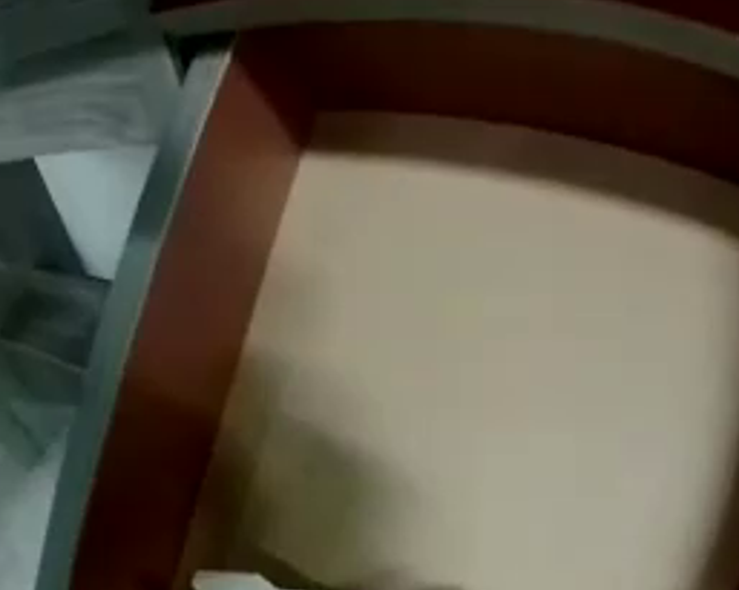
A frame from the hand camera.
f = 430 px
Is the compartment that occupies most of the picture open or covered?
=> It is open, with its interior visible from above.
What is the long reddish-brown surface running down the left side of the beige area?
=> An inner side wall of the compartment
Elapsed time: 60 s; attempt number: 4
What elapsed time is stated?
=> 60 s
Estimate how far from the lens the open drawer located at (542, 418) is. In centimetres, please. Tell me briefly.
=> It's 12.0 cm away.
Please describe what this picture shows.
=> The picture is a slightly blurry view from above into a compartment resembling a drawer, with reddish-brown sides and a beige base, beside grey and white surfaces on the left.
